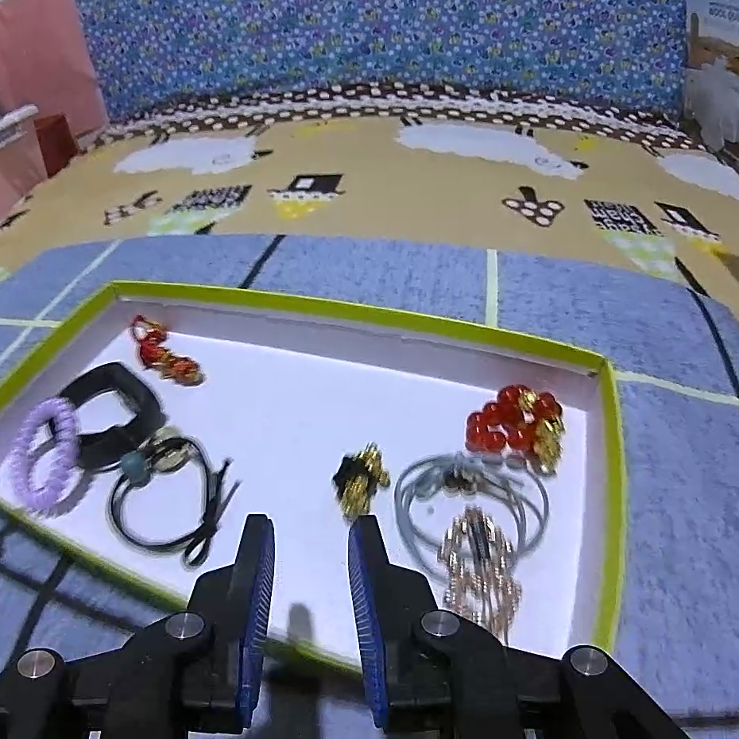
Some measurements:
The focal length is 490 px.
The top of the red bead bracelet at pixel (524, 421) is 29mm above the table.
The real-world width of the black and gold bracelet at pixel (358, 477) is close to 21mm.
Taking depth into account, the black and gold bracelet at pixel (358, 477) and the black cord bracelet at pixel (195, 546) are 68mm apart.
